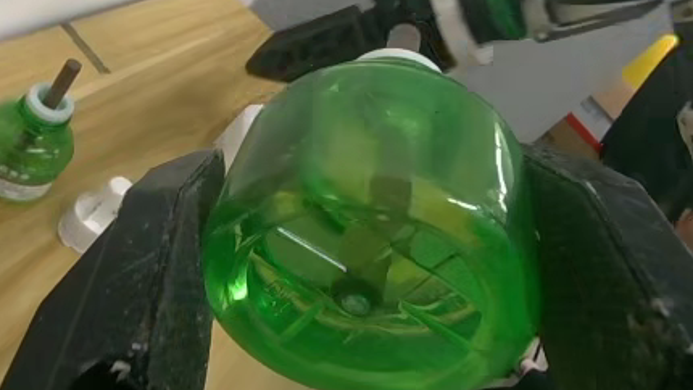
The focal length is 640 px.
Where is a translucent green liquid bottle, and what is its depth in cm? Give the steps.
Pixel: (369, 223)
Edges: (204, 242), (532, 223)
Size in the image = √((532 - 204)² + (242 - 223)²) = 329 px
Real size ≈ 4.3 cm
Depth = focal length · real size / size in the image = 640 · 4.3 / 329 = 8.4 cm
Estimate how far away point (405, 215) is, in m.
0.076
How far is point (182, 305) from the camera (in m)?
0.072
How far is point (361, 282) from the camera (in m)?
0.084
